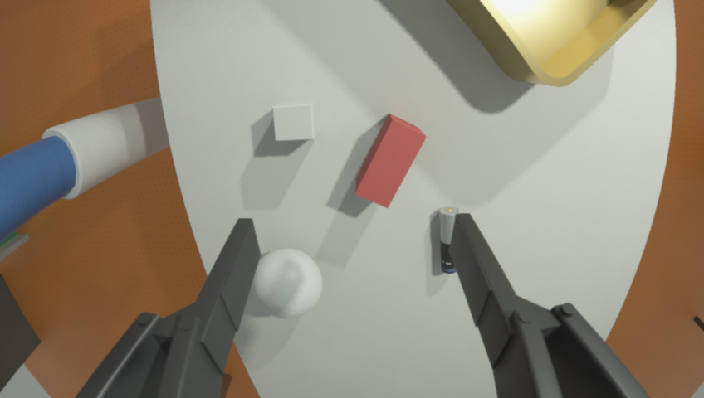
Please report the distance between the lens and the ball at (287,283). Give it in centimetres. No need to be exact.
26 cm

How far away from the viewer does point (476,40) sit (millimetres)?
235 mm

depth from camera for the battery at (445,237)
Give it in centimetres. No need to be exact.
29 cm

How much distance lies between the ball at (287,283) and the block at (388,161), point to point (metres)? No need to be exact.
0.13 m

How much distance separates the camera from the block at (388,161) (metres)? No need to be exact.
0.24 m

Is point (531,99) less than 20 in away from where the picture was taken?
yes

